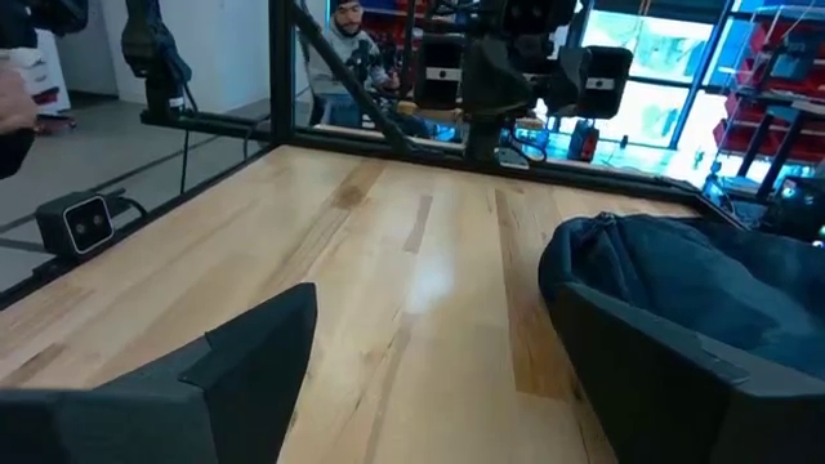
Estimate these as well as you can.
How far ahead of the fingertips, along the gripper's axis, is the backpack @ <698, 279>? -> Looks like 17.1 centimetres.
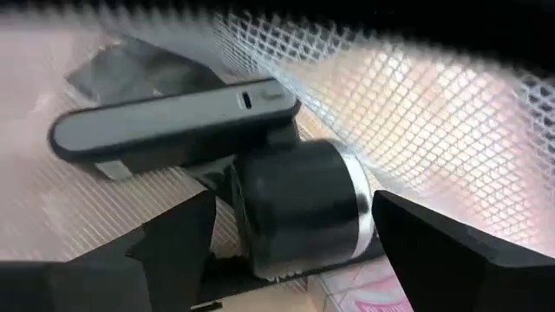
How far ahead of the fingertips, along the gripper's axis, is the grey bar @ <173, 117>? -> Looks like 0.7 centimetres.
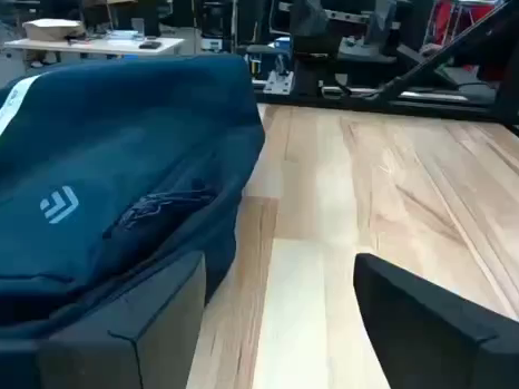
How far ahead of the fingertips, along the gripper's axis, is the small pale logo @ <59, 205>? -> Looks like 14.0 centimetres.
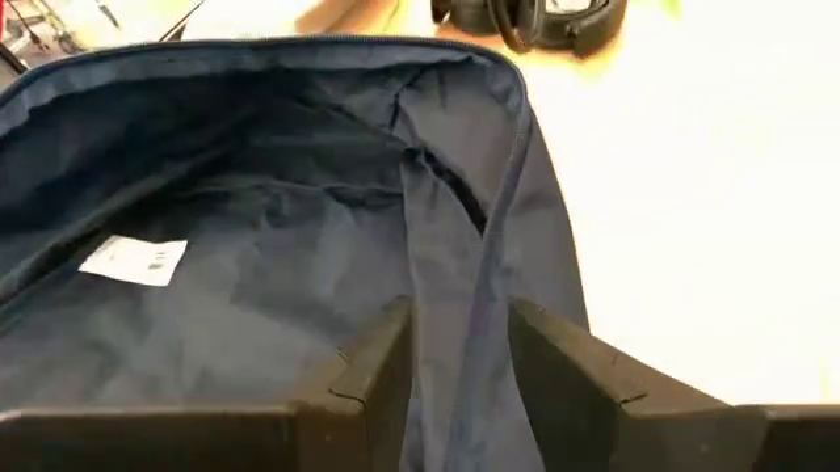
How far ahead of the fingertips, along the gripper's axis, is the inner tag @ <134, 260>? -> Looks like 14.9 centimetres.
